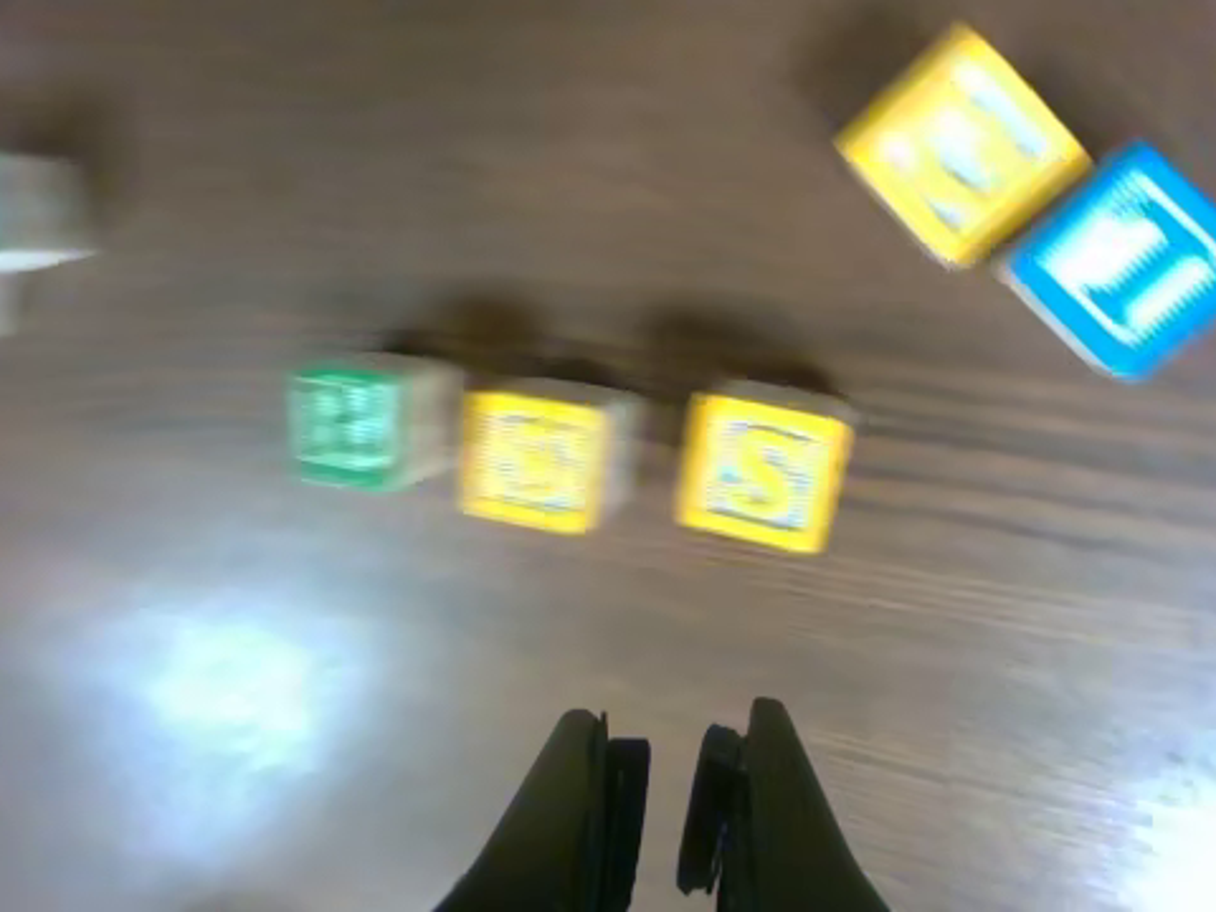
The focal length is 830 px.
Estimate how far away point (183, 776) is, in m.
0.300
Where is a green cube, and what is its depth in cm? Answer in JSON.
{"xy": [376, 401], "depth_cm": 20.6}
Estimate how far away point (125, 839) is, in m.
0.318
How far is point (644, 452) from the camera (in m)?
0.219
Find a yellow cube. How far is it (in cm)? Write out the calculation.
Position in the image: (961, 150)
Endpoints: (899, 81), (1025, 220)
Size in the image = √((1025 - 899)² + (220 - 81)²) = 188 px
Actual size ≈ 3.6 cm
Depth = focal length · actual size / size in the image = 830 · 3.6 / 188 = 15.9 cm
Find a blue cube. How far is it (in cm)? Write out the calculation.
Position in the image: (1136, 264)
Endpoints: (1068, 200), (1200, 333)
Size in the image = √((1200 - 1068)² + (333 - 200)²) = 187 px
Actual size ≈ 3.4 cm
Depth = focal length · actual size / size in the image = 830 · 3.4 / 187 = 15.1 cm
